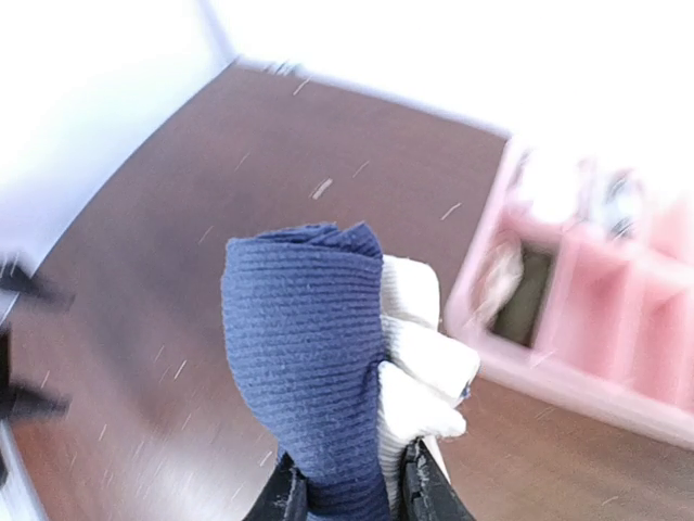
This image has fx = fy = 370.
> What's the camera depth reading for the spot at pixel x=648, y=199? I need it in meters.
0.269 m.
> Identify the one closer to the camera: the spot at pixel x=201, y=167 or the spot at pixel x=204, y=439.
The spot at pixel x=204, y=439.
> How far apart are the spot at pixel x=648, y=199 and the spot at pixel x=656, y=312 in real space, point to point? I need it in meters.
0.110 m.
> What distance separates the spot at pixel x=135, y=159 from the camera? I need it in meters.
0.509 m.
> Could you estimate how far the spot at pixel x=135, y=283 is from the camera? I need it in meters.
0.383 m.
